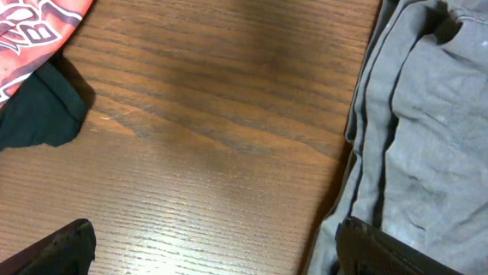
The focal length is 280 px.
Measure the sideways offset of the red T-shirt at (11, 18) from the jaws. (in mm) 144 to the left
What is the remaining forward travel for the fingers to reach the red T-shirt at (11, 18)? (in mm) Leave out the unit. 140
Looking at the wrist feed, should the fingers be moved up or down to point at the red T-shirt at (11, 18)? up
